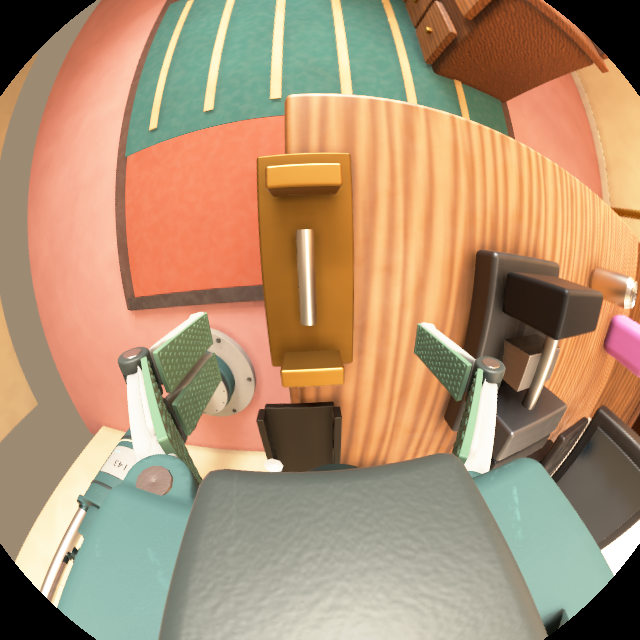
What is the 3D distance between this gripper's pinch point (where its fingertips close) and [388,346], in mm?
128

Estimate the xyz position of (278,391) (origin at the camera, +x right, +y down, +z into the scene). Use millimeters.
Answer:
(-227, 390, 1231)

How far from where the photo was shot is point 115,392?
1.217 m

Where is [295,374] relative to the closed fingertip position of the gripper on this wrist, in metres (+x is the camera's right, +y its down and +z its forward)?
(-0.019, 0.031, 0.035)

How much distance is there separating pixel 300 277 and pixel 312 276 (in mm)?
11

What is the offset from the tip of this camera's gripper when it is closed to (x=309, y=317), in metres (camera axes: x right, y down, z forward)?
(-0.006, -0.021, 0.043)

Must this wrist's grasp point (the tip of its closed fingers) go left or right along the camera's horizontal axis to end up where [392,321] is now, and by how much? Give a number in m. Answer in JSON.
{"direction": "right", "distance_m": 0.086}

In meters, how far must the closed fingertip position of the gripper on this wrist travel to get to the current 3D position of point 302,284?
0.062

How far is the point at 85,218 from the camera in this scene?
0.815 m

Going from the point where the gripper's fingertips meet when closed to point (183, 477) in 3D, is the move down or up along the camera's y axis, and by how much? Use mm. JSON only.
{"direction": "down", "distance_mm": 16}

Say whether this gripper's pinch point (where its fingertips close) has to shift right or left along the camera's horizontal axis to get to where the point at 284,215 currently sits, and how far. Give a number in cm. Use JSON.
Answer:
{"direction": "left", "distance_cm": 2.9}

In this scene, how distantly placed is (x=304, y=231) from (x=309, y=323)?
0.084 metres

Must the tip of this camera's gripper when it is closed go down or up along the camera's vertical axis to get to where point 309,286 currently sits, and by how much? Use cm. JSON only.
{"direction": "up", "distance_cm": 4.9}

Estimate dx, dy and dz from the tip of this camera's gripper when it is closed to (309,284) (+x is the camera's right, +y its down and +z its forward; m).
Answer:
(-0.006, -0.051, 0.033)

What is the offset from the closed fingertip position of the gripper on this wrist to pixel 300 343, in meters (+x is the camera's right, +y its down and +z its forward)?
(-0.017, 0.005, 0.069)

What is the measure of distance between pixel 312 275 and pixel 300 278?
0.036ft

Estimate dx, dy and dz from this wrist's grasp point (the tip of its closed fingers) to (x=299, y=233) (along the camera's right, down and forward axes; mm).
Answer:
(-14, -94, 19)

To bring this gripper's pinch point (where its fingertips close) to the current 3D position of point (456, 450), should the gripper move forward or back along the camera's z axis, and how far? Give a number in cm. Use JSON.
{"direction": "back", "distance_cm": 10.9}

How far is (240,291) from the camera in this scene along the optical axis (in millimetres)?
1001

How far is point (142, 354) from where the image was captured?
9.5 cm
